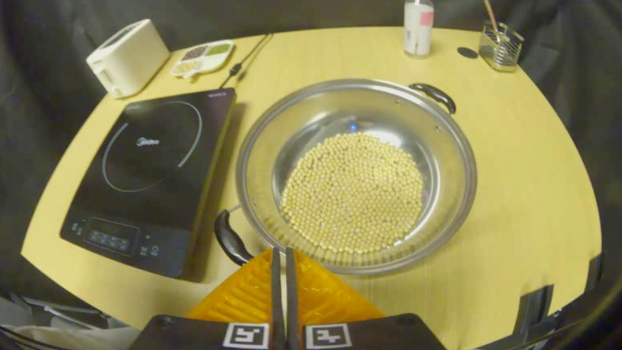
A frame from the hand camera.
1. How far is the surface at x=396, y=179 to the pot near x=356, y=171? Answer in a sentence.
It's about 54 mm.
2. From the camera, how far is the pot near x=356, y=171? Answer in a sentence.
It's about 341 mm away.
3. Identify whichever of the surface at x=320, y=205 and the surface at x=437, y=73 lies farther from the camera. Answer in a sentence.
That would be the surface at x=437, y=73.
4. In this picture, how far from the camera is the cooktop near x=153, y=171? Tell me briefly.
Looks like 318 mm.
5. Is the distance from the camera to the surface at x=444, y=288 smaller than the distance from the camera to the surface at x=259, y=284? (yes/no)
no
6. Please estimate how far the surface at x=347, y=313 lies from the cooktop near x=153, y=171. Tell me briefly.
337 mm or so.
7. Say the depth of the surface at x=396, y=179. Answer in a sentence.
It's roughly 322 mm from the lens.
